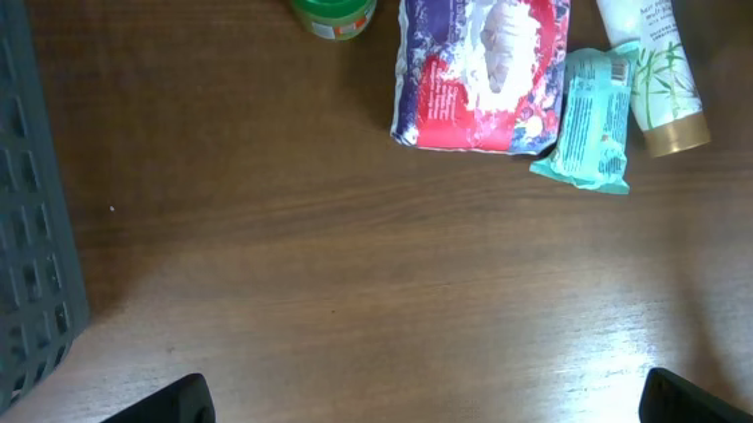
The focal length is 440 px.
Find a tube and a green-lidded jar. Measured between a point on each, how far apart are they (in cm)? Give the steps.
Tube: at (671, 102), depth ~ 35.3 cm
Green-lidded jar: at (335, 19), depth ~ 29.3 cm
Offset across the image ~ 26.4 cm
Depth offset = 35.3 - 29.3 = 6.0 cm
Straight-line distance = sqrt(offset across the image**2 + depth offset**2) = sqrt(26.4**2 + 6.0**2) = 27.1 cm
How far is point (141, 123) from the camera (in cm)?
34.8
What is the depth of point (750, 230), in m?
0.435
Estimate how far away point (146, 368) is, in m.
0.380
